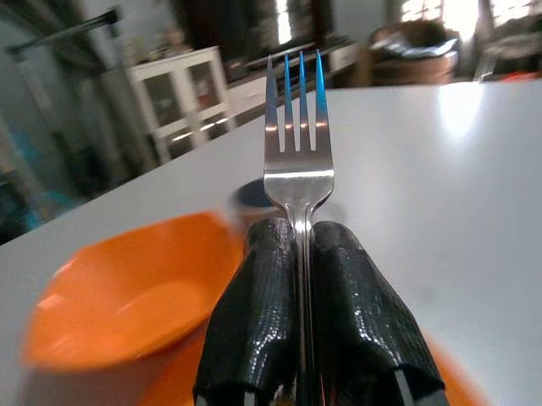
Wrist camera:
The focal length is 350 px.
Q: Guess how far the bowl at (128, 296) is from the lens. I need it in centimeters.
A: It's 33.5 centimeters away.
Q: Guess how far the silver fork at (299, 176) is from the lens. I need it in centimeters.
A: It's 12.6 centimeters away.
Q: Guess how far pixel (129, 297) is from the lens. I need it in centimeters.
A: It's 33.4 centimeters away.
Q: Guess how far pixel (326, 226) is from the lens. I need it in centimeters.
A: It's 9.2 centimeters away.
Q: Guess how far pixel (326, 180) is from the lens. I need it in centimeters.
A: It's 12.3 centimeters away.
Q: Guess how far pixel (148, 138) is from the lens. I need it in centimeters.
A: It's 90.6 centimeters away.
